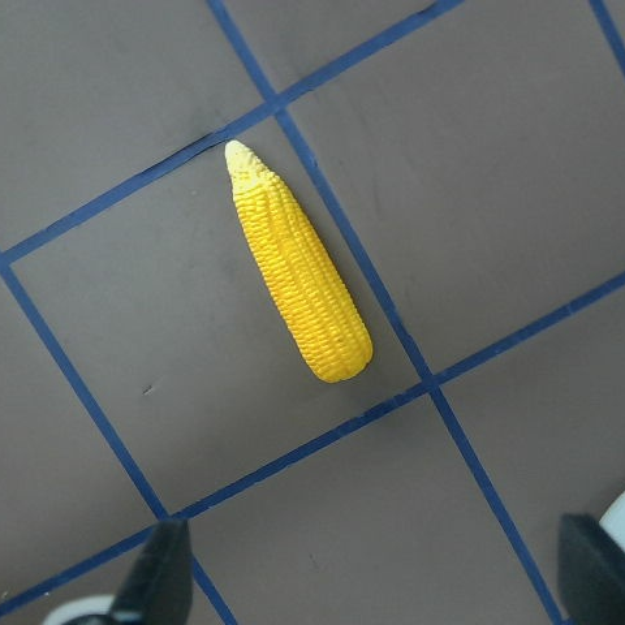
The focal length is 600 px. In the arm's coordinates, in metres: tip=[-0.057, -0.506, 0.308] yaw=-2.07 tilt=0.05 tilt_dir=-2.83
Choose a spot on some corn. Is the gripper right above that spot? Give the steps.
Corn: at (314, 302)
Where the gripper would land: (327, 346)
Error right in the picture ≈ -0.009 m
Error up in the picture ≈ 0.031 m
Picture right, in the arm's axes = (cos(yaw), sin(yaw)) = (cos(-2.07), sin(-2.07)) = (-0.479, -0.878)
Picture up, in the arm's axes = (-sin(yaw), cos(yaw)) = (0.878, -0.479)
Move = error right * picture right + error up * picture up = -0.009 * (-0.479, -0.878) + 0.031 * (0.878, -0.479) = (0.032, -0.007) m
New position = tip + move = (-0.057, -0.506) + (0.032, -0.007) = (-0.025, -0.513) m
Distance to move = sqrt(0.032^2 + (-0.007)^2) = 0.033 m
Lined up (within 0.02 m)? 0.033 >= 0.02, so no
